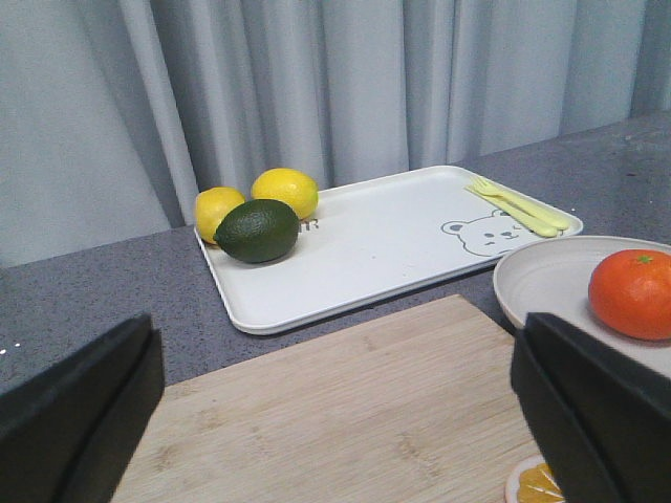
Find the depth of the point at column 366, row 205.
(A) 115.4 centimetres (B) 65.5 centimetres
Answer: B
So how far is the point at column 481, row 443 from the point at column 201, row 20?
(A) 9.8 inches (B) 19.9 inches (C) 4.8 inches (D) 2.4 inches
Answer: B
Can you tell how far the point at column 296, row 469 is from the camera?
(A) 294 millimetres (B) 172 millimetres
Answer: A
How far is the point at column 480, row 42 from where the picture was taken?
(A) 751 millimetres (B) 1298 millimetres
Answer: A
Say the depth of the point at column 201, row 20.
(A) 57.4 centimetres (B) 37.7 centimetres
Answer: A
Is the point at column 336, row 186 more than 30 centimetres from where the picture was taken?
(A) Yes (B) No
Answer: A
